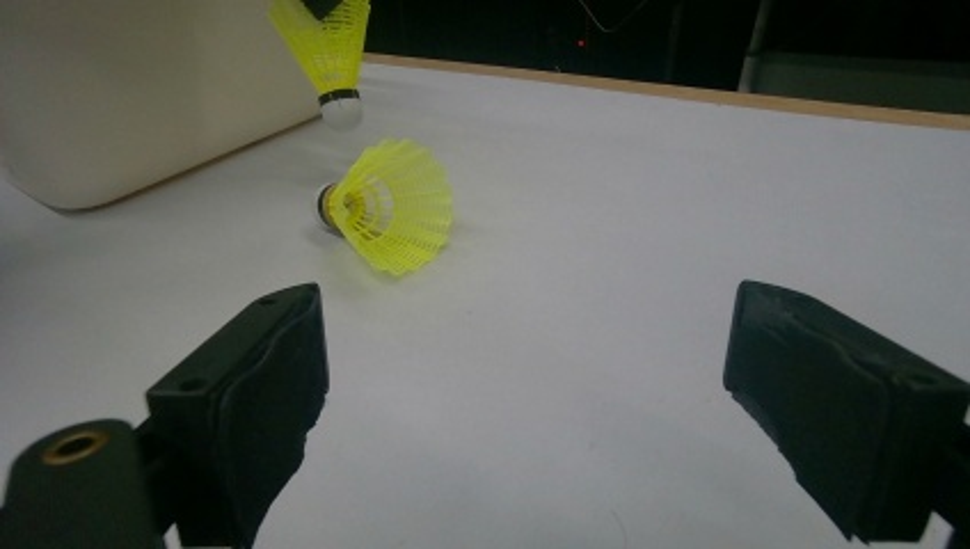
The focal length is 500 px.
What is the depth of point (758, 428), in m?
0.167
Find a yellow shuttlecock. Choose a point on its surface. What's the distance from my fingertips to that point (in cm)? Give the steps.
Where the fingertips would meet: at (523, 303), depth ~ 11.2 cm
Yellow shuttlecock: at (385, 207), depth ~ 26.9 cm
Ahead = object depth - fingertip depth = 26.9 - 11.2 = 15.7 cm
Right of the fingertips ~ -6.2 cm
Down from the fingertips ~ -4.3 cm
Straight-line distance = sqrt(ahead**2 + right**2 + down**2) = sqrt(15.7**2 + (-6.2)**2 + (-4.3)**2) = 17.4 cm
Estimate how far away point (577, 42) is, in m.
1.775
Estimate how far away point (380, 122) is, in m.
0.433
